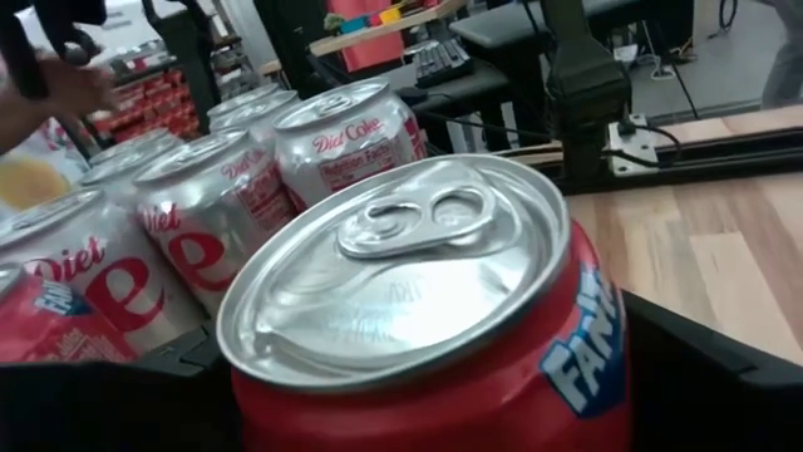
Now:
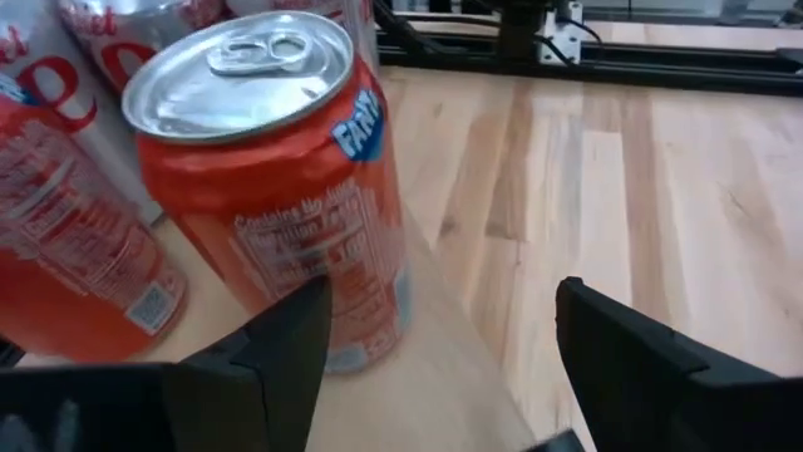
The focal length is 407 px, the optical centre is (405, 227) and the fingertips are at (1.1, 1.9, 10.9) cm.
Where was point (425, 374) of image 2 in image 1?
out of view
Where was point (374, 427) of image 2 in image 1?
out of view
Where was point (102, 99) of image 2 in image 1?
[171, 290]
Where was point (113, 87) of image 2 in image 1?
[181, 276]
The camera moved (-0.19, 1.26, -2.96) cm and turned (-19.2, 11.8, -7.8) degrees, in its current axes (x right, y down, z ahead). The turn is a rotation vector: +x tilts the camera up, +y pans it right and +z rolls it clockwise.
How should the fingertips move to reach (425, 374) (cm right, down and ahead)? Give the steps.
In image 1: out of view, so can't triangulate
Depth by eye ≈ 16.6 cm
Right of the camera = (x − centre x) × depth ÷ focal length = (425 − 405) × 16.6 ÷ 407 = 0.8 cm
Down from the camera = (y − centre y) × depth ÷ focal length = (374 − 227) × 16.6 ÷ 407 = 6.0 cm
From the fingertips = (right, down, depth) − fingertips = (0.8, 6.0, 16.6) − (1.1, 1.9, 10.9) = (-0.3, 4.1, 5.7) cm
Between the fingers? no
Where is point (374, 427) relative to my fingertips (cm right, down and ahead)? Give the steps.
In image 1: out of view, so can't triangulate
Depth by eye ≈ 15.2 cm
Right of the camera = (x − centre x) × depth ÷ focal length = (374 − 405) × 15.2 ÷ 407 = -1.2 cm
Down from the camera = (y − centre y) × depth ÷ focal length = (427 − 227) × 15.2 ÷ 407 = 7.5 cm
From the fingertips = (right, down, depth) − fingertips = (-1.2, 7.5, 15.2) − (1.1, 1.9, 10.9) = (-2.3, 5.6, 4.3) cm
Between the fingers? no
